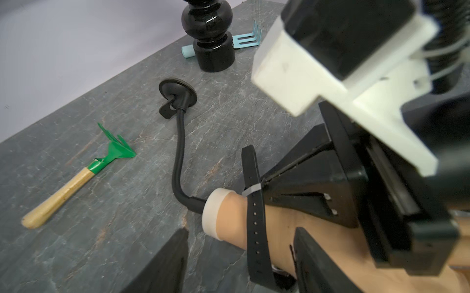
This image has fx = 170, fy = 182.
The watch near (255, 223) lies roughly 3.4 cm from the fingertips.
